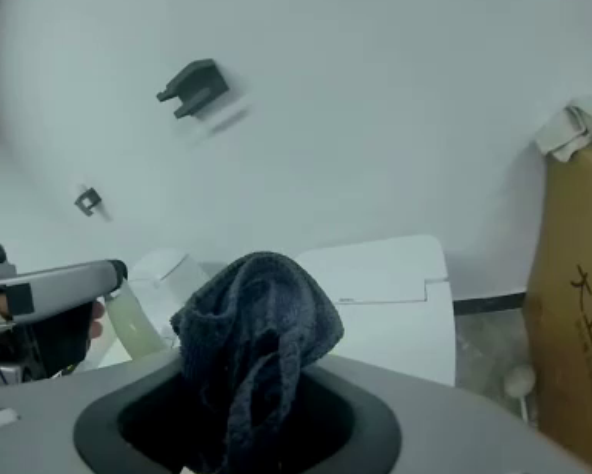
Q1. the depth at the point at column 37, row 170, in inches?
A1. 44.2 inches.

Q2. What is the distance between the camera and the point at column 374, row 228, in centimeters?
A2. 73.1 centimeters.

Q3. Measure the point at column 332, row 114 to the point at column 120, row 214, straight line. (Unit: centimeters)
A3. 127.5 centimeters.

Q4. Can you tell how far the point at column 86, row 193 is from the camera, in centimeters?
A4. 101.8 centimeters.

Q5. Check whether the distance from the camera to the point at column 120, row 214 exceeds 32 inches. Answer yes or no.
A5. Yes.

